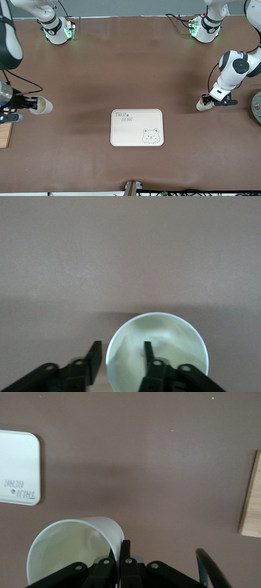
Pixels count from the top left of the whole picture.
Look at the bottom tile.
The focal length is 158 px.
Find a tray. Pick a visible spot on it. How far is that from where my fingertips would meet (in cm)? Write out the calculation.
Where the fingertips would meet: pixel (121, 548), depth ≈ 16.4 cm
Tray: pixel (18, 470), depth ≈ 48.7 cm
Ahead = object depth - fingertip depth = 48.7 - 16.4 = 32.3 cm
Right of the fingertips ≈ -34.1 cm
Down from the fingertips ≈ -12.3 cm
Total distance = √(ahead² + right² + down²) = √(32.3² + (-34.1)² + (-12.3)²) = 48.6 cm
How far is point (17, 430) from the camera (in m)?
0.47
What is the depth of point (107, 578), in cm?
9.4
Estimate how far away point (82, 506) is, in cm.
48.9
